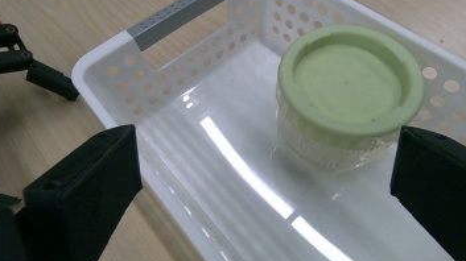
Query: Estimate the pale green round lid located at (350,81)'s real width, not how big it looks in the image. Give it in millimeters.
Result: It measures about 78 mm.
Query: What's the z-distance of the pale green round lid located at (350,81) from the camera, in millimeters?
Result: 169 mm or so.
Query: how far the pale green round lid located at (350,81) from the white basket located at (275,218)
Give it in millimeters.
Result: Just about 103 mm.
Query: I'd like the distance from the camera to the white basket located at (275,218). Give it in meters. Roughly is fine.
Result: The camera is 0.20 m from the white basket located at (275,218).
